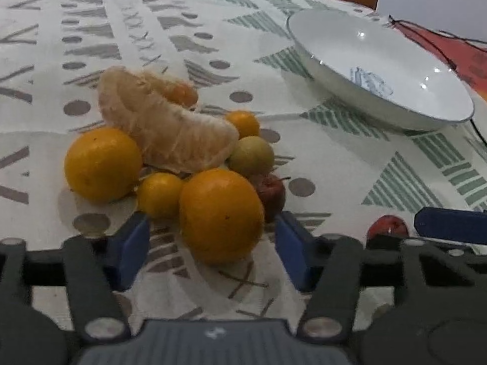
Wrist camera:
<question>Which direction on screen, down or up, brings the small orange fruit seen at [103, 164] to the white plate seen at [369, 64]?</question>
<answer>up</answer>
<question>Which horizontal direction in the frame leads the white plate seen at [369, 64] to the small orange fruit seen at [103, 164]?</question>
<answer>left</answer>
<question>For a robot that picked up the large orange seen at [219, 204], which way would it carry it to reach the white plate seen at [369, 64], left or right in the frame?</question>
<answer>right</answer>
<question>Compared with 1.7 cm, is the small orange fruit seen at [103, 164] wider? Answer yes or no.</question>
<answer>Yes.</answer>
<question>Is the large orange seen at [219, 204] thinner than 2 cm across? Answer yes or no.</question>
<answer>No.</answer>
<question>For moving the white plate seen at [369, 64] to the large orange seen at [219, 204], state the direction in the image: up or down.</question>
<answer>down</answer>
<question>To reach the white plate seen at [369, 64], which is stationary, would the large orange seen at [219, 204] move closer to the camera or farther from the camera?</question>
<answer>farther</answer>
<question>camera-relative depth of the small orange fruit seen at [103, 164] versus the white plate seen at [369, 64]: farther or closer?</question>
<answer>closer</answer>
